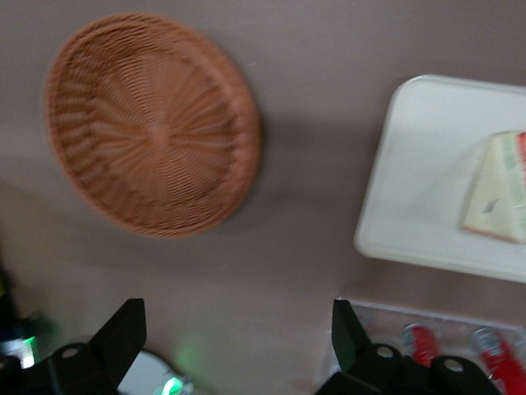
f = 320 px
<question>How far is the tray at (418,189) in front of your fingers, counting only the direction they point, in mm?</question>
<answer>297</answer>
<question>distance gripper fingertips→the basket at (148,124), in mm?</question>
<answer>367</answer>
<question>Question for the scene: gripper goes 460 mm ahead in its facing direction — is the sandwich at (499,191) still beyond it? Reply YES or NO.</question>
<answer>NO</answer>
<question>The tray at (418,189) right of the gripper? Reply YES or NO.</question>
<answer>YES</answer>
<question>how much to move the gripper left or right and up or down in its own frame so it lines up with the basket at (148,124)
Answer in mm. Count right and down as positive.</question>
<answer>[-153, -112]</answer>
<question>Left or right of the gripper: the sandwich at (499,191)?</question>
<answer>right</answer>
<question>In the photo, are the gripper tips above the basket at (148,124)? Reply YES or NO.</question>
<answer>NO</answer>
